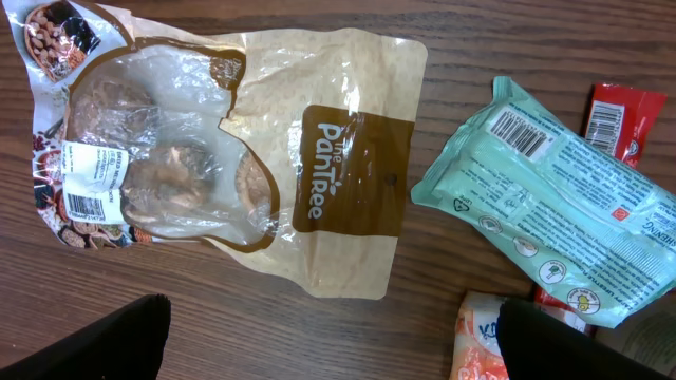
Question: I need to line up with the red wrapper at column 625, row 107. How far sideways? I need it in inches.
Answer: right by 6.0

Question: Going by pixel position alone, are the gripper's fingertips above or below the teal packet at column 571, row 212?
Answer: below

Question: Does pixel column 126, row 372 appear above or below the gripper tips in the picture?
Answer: below

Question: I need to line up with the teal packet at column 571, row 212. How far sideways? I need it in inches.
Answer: right by 4.5

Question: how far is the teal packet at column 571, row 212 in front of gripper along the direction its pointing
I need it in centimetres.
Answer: 7.5

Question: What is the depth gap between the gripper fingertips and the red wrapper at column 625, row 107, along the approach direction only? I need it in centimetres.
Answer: 10.9

